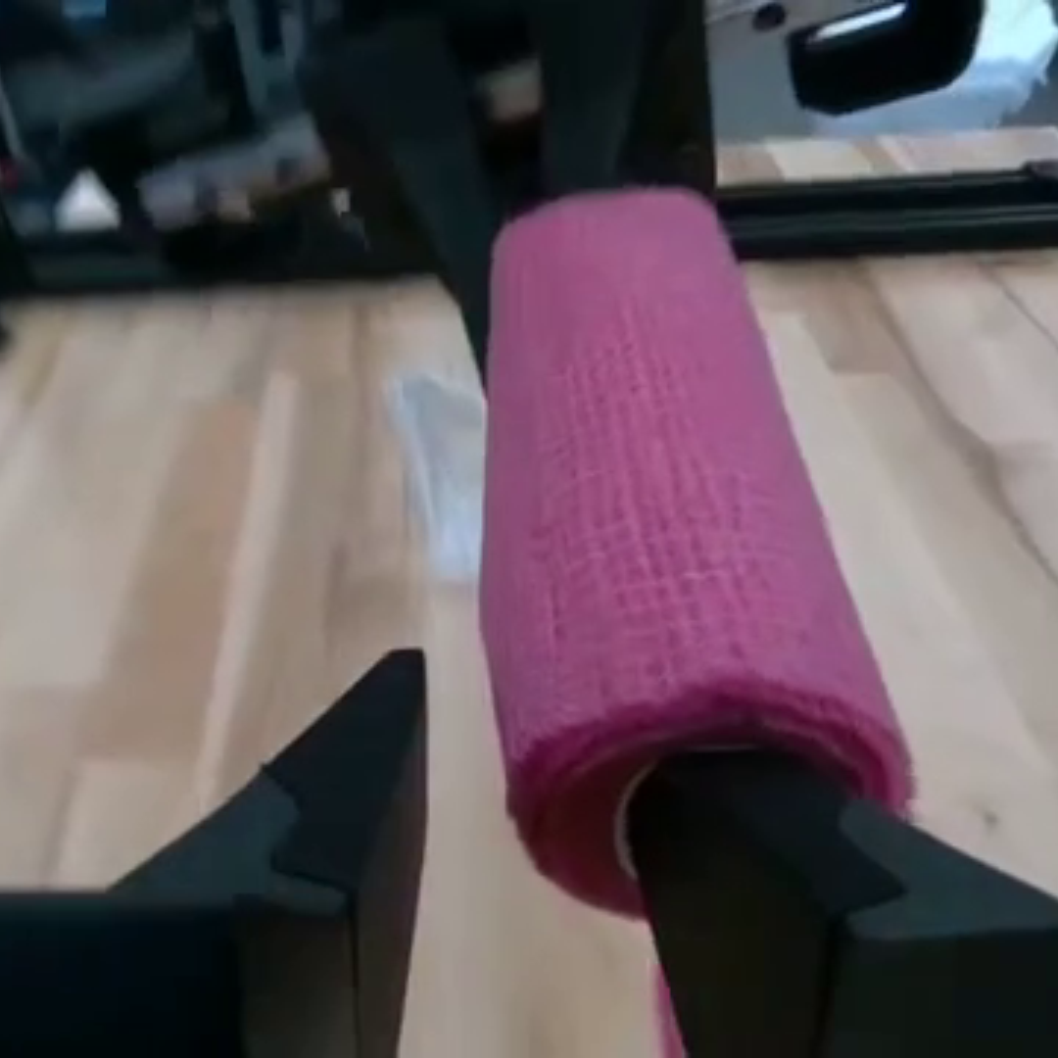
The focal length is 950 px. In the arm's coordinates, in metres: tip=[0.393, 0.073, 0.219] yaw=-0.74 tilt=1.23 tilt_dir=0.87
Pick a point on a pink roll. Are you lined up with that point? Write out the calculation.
Pink roll: at (674, 636)
Spot straight below the gripper: (531, 692)
Offset right in the image ≈ 0.012 m
Offset up in the image ≈ -0.016 m (as if seen from straight overhead; perspective puts the point's pixel above the landing spot)
Image right, in the arm's axes = (cos(yaw), sin(yaw)) = (cos(-0.74), sin(-0.74)) = (0.738, -0.674)
Image up, in the arm's axes = (-sin(yaw), cos(yaw)) = (0.674, 0.738)
Move = offset right · image right + offset up · image up = 0.012 · (0.738, -0.674) + (-0.016) · (0.674, 0.738) = (-0.002, -0.020) m
Goal = tip + move = (0.393, 0.073) + (-0.002, -0.020) = (0.391, 0.053) m
Distance to move = √((-0.002)² + (-0.020)²) = 0.02010 m
Lined up (within 0.02 m)? 0.02010 ≥ 0.02, so no
